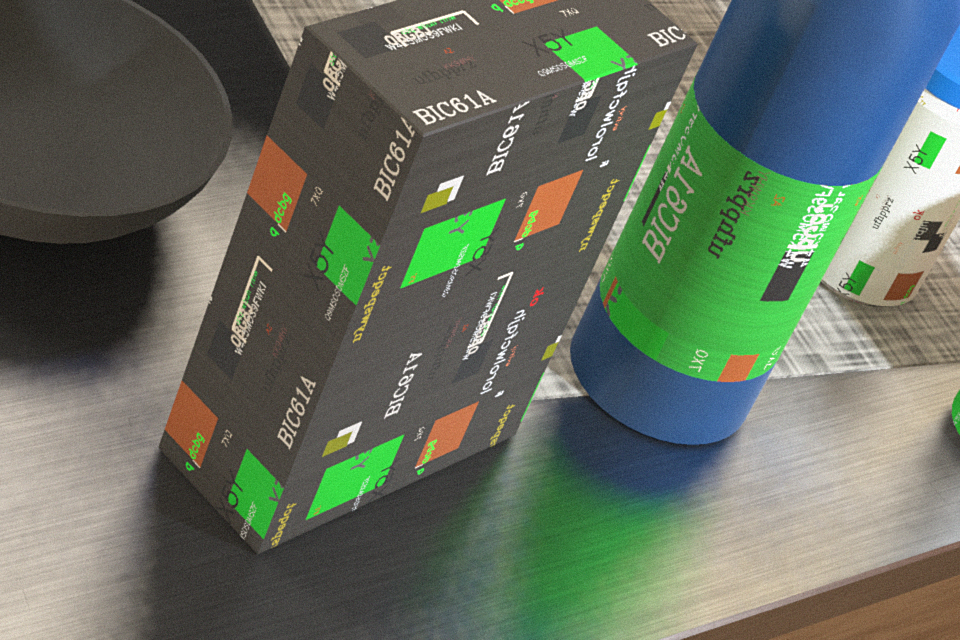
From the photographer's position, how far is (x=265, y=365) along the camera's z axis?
1019 millimetres

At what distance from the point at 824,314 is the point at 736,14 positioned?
25.4 cm

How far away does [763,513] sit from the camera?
3.856 ft

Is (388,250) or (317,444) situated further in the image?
(317,444)

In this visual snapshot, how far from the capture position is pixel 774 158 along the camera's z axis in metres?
1.086

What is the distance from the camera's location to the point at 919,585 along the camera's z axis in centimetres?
121.1

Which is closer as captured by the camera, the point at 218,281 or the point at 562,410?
the point at 218,281

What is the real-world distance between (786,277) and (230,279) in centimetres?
25.2

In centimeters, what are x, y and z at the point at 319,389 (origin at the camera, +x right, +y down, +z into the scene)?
(-6.0, 2.6, 100.0)

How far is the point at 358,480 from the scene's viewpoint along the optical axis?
107.6 centimetres

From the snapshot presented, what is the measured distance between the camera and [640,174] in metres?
1.334

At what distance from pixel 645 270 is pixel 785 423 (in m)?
0.126

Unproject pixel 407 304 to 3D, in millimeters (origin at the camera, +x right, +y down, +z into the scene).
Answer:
(-27, -6, 1000)

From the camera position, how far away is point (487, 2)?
0.996 m

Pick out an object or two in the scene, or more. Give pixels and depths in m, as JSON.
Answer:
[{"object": "box", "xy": [413, 246], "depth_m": 0.971}]

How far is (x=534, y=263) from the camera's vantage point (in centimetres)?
105.4

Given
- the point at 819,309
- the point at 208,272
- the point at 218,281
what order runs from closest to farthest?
the point at 218,281, the point at 208,272, the point at 819,309

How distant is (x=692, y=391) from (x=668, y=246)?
0.238 feet
